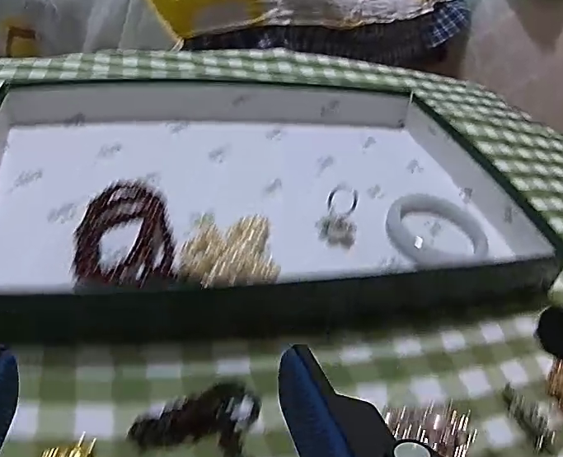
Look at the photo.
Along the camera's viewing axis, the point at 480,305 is 26.9 cm out.
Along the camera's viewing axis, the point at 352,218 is 30.6 cm out.
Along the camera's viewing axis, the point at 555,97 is 154.5 cm out.
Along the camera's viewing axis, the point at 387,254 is 28.5 cm out.
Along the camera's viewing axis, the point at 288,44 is 77.3 cm out.
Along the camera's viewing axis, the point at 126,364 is 19.3 cm out.
